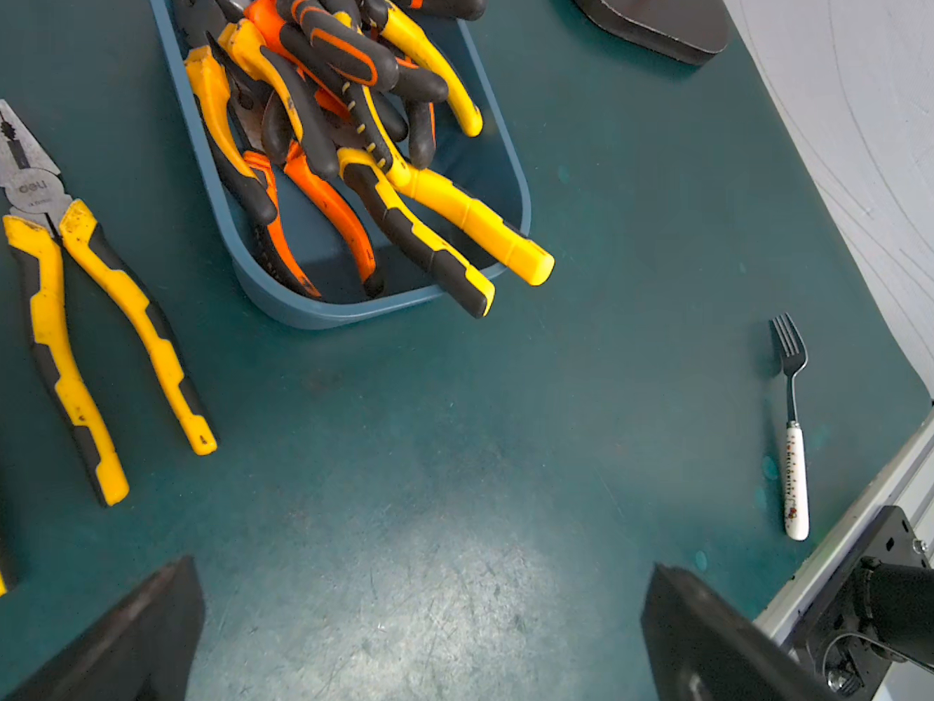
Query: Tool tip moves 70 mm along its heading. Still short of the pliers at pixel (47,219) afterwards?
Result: Yes
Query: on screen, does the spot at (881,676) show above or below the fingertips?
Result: Below
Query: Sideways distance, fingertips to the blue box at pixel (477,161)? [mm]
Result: Right by 30 mm
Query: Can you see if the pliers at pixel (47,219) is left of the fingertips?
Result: Yes
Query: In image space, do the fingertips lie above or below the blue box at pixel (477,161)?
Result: Below
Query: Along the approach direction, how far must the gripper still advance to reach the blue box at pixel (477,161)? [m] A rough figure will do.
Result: 0.22 m
